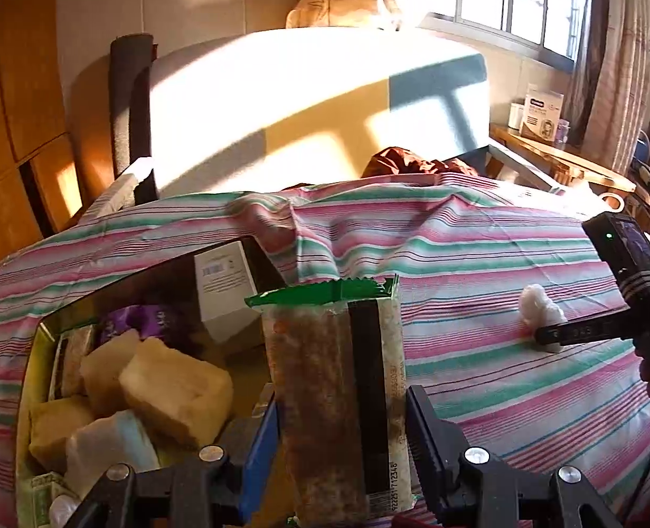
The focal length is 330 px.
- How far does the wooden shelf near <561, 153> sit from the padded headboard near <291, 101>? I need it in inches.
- approx. 39.6 inches
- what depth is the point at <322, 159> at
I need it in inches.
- approx. 38.6 inches
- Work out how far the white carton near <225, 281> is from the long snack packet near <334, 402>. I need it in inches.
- approx. 8.2 inches
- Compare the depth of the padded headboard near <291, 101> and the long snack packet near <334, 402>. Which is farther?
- the padded headboard
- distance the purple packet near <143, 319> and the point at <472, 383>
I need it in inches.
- approx. 12.1 inches
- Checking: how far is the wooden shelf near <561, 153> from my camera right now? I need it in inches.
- approx. 37.8 inches
